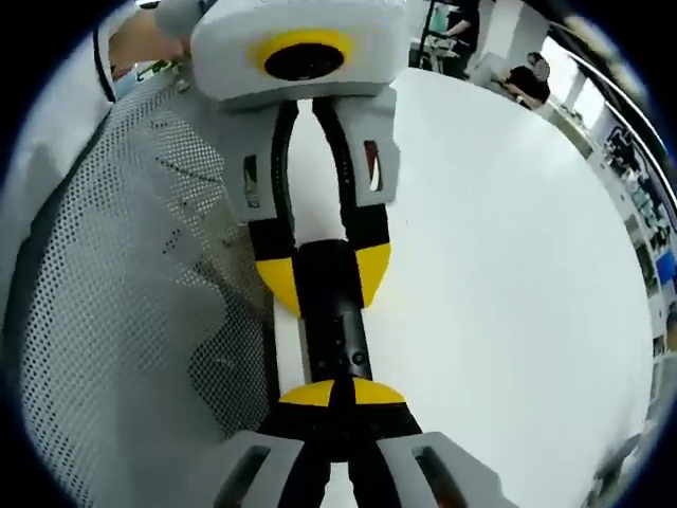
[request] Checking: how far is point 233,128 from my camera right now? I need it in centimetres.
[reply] Roughly 8.5 cm.
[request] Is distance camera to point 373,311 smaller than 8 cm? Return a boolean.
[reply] false
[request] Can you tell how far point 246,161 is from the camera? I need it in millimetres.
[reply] Roughly 99 mm from the viewpoint.
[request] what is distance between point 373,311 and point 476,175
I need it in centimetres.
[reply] Estimated: 21.9 cm.
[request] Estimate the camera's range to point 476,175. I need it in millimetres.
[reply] About 223 mm from the camera.
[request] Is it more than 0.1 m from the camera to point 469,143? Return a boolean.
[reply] true
